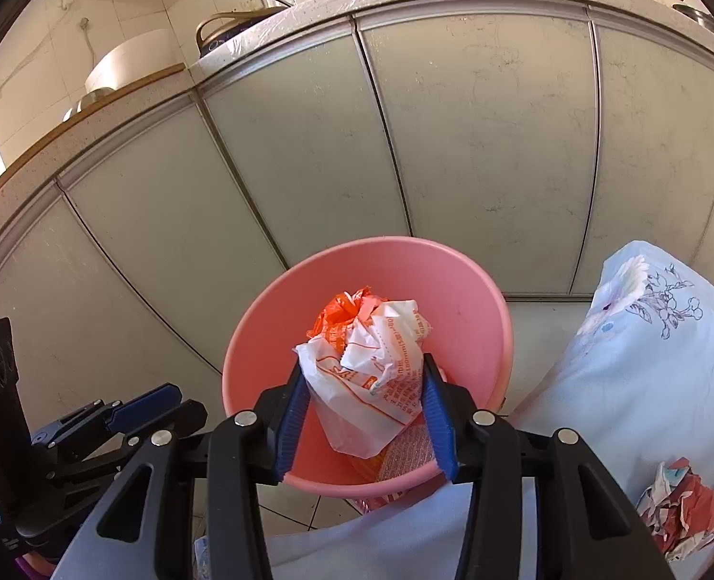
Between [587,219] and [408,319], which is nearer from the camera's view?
[408,319]

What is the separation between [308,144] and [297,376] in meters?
0.543

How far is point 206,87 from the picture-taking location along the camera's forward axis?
462 mm

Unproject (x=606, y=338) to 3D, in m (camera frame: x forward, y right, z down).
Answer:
(0.141, 0.165, 0.033)

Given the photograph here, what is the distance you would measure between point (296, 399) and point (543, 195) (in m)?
0.573

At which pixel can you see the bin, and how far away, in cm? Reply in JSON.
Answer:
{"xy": [458, 282], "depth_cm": 24.0}

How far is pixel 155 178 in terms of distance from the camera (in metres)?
0.435

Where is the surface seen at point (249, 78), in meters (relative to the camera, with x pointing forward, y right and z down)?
(0.440, -0.215, -0.415)

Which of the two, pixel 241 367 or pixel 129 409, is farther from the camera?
pixel 241 367

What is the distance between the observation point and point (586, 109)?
1.012ft

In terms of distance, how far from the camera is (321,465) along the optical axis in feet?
0.666

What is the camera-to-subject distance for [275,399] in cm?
9.1

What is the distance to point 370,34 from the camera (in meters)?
0.341

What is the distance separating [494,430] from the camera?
7.0cm

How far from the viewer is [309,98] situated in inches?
18.02

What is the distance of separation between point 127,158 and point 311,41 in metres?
0.383

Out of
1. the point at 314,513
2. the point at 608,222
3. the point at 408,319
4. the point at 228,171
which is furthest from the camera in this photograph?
the point at 228,171

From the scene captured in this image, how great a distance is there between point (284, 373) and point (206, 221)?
44.8 cm

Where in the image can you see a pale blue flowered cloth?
(640, 354)
